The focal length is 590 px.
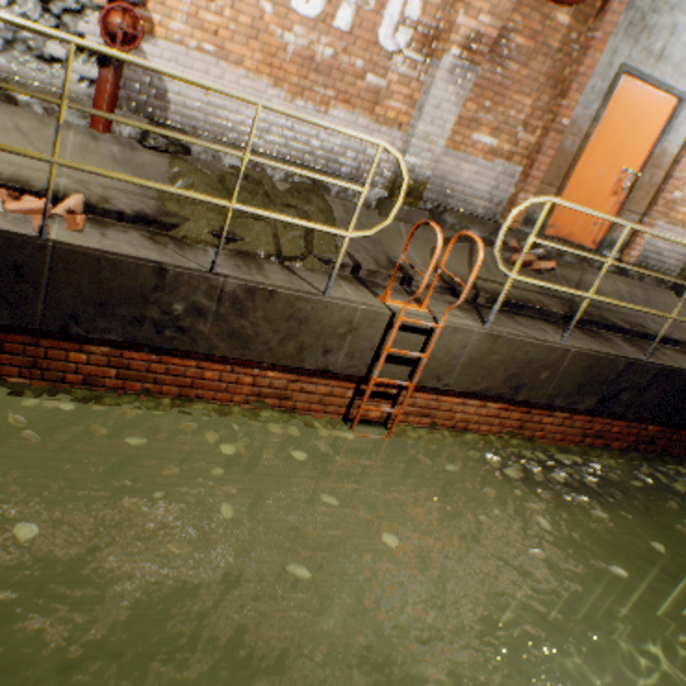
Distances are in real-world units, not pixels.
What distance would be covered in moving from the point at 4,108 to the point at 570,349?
19.6 feet

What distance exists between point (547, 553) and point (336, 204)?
5393mm

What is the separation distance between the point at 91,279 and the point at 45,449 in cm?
164

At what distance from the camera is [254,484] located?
19.0ft

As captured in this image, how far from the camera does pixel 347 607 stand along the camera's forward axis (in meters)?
7.29

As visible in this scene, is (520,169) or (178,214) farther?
(520,169)

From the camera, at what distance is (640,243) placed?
29.3ft

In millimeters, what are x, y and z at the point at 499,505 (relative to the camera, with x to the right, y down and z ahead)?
(1842, 1948, 7321)

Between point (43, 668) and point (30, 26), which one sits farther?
point (43, 668)

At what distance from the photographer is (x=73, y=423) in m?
4.78

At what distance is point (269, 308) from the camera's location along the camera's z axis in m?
4.84

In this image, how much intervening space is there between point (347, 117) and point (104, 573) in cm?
546

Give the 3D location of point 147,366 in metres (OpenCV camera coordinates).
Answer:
(-1.63, 0.19, 4.77)

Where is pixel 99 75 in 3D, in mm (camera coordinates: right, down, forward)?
(-2348, -2563, 5485)

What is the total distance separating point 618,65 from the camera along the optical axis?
7.50 m

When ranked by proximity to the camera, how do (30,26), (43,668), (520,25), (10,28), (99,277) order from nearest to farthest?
(30,26), (99,277), (10,28), (43,668), (520,25)

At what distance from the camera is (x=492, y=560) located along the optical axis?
7.85 m

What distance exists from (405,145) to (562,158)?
88.6 inches

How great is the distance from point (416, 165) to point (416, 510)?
3988mm

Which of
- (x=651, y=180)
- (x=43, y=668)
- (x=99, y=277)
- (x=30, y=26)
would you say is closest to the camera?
(x=30, y=26)

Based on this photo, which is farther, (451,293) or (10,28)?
(451,293)

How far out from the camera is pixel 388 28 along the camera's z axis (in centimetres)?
637

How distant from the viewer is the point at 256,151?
640 cm
